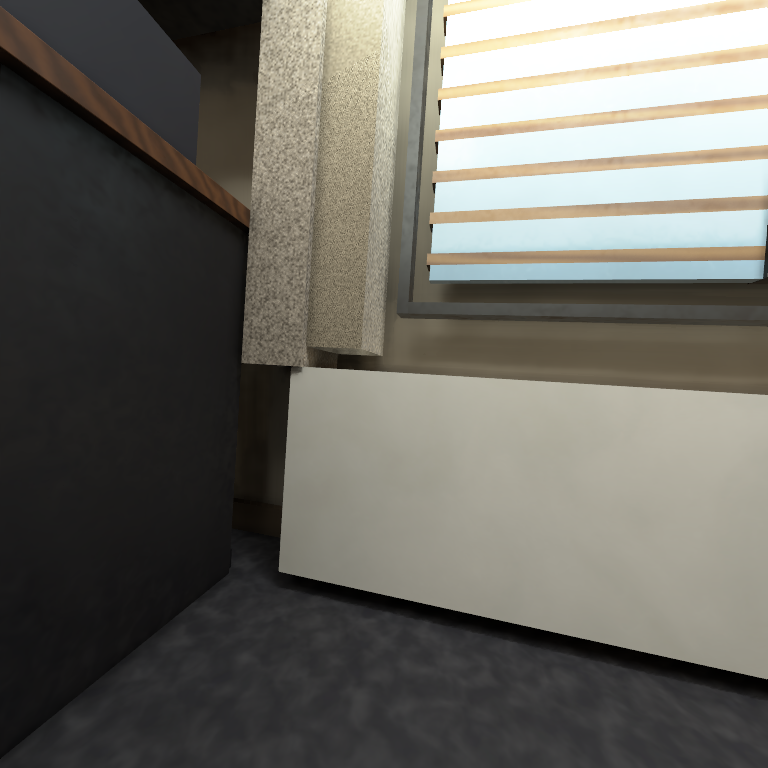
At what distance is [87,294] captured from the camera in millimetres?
500

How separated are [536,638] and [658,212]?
98.1 centimetres

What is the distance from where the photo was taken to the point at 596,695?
0.586 meters

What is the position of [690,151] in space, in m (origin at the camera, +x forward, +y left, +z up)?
(0.737, -0.681, 0.517)

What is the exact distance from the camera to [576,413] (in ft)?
2.147

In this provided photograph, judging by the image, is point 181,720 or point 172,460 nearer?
point 181,720

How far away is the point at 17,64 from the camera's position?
0.396 meters

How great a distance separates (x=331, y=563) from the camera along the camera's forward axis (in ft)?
2.538

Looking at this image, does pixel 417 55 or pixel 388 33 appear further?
pixel 417 55

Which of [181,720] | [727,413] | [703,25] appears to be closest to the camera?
[181,720]

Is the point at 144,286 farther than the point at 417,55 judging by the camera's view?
No

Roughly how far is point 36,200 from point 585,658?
119.2cm

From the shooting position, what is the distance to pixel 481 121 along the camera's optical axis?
84.0 cm

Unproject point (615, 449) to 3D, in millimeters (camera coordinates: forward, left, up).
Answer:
(639, -446, -126)

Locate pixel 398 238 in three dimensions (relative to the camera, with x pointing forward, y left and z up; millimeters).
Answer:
(1011, -44, 444)

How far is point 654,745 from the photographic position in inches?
20.03

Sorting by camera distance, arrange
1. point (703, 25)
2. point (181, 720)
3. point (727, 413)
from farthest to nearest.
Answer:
point (703, 25) → point (727, 413) → point (181, 720)

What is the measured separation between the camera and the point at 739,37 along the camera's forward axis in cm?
71.6

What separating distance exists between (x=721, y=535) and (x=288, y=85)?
1.306 meters

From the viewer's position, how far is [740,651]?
593 millimetres

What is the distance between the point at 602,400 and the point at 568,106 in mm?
713

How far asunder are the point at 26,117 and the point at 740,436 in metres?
1.185

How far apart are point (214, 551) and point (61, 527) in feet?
1.245
